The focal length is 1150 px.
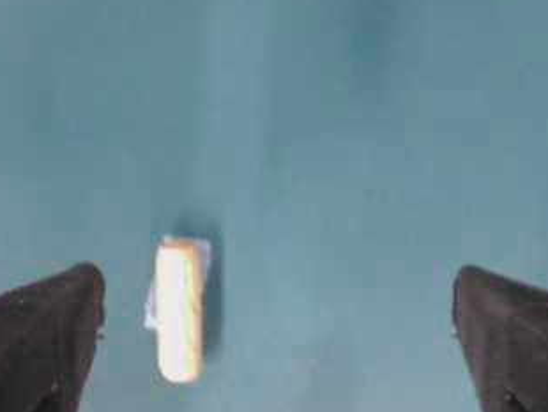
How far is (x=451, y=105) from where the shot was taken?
0.197 meters

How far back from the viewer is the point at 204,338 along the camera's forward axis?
20.4cm

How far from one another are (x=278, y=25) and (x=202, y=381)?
64 mm

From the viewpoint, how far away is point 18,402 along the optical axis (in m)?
0.125

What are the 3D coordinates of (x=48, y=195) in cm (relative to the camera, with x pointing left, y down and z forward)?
(3.9, -0.2, 19.8)

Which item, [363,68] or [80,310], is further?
[363,68]

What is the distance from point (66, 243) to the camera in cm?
20.0

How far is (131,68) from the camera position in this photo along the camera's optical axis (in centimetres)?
19.4

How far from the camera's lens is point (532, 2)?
19.4 cm

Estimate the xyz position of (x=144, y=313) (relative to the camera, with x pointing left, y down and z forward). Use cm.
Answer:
(2.3, 1.9, 20.3)

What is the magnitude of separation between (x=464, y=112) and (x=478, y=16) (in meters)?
0.016

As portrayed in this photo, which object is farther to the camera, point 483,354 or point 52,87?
point 52,87

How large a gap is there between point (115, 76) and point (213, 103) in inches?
0.67

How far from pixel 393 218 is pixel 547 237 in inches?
1.08

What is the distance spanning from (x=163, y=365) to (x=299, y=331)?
0.98 inches

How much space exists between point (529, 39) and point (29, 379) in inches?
4.24

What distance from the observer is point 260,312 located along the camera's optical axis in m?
0.204

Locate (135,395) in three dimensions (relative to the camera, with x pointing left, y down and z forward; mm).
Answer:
(25, 34, 206)

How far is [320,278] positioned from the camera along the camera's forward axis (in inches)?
7.98

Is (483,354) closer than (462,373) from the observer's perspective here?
Yes

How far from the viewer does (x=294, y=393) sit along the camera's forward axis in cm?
20.7
